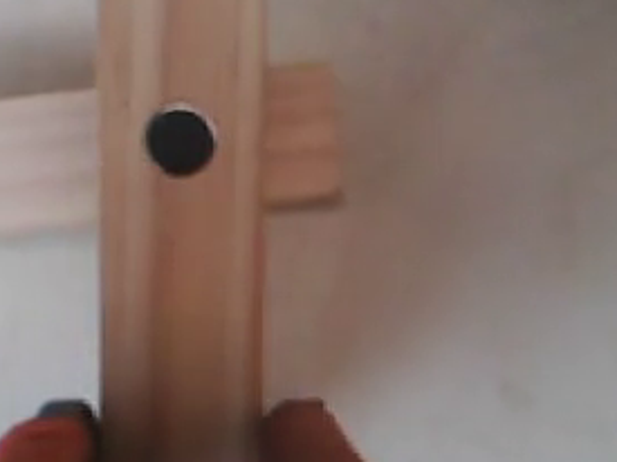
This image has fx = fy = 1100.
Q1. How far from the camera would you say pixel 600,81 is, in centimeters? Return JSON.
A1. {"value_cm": 14.3}

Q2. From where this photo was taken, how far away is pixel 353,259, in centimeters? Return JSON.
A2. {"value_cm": 14.4}

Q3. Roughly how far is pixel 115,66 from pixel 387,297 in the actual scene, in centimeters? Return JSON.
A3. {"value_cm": 5.9}

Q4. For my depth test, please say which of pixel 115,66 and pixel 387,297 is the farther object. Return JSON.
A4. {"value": "pixel 387,297"}

